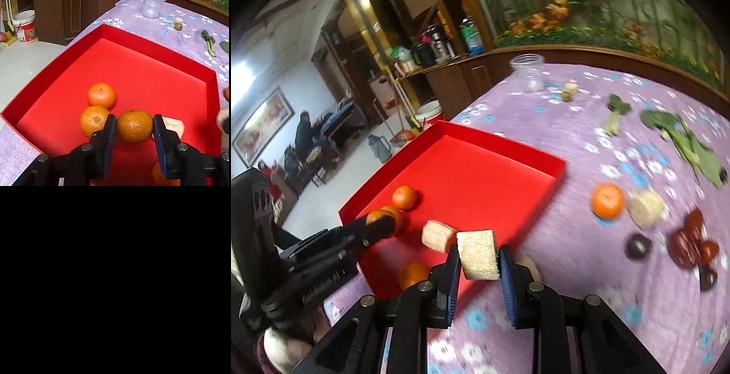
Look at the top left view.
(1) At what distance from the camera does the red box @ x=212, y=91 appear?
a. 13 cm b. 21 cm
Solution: b
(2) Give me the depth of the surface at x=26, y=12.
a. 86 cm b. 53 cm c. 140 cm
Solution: c
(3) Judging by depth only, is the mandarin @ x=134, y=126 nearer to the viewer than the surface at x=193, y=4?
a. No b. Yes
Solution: b
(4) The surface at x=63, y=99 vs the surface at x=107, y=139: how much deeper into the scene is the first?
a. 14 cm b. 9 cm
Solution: b
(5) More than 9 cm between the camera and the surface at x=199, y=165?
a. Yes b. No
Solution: b
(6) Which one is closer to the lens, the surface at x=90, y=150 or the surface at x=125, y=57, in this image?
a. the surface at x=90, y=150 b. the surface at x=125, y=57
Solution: a
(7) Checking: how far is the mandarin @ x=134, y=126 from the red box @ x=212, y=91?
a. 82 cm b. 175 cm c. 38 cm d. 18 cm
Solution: d
